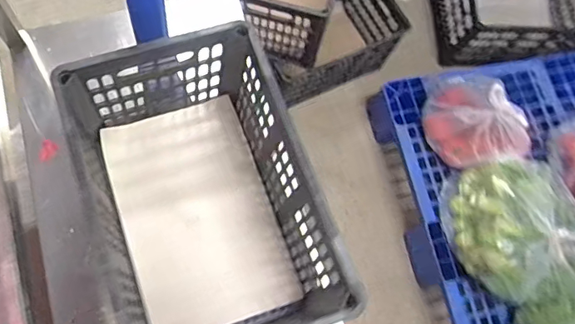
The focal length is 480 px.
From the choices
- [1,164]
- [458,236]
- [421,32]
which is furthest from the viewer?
[421,32]

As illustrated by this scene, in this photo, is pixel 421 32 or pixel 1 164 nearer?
pixel 1 164

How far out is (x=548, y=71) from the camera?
5.137ft

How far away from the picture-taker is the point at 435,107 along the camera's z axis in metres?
1.37

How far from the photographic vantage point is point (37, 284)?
2.670 feet

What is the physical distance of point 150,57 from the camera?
653mm

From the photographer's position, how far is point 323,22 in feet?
3.79

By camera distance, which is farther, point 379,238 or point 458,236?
point 379,238

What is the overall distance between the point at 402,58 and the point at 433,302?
2.787 ft

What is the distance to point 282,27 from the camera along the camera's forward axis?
1.21 meters

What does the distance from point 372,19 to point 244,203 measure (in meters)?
0.99

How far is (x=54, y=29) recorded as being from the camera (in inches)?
39.71

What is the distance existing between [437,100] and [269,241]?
82.2 centimetres

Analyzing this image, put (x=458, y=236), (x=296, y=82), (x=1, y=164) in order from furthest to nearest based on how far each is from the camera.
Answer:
(x=296, y=82), (x=458, y=236), (x=1, y=164)

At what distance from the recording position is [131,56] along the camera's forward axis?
2.083 ft

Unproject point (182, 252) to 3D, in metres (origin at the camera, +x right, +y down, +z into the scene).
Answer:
(-0.172, 0.148, 0.760)

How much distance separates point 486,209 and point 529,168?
6.33 inches

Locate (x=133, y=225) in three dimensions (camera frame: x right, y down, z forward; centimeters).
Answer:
(-25.1, 10.3, 74.9)

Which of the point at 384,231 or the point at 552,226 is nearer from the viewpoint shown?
the point at 552,226

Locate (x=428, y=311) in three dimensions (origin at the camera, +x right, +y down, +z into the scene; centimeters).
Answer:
(39.6, 43.1, 143.4)

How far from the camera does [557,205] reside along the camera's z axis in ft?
4.06

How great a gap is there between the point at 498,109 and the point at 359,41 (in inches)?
22.99

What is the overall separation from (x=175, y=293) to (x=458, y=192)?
2.853 ft
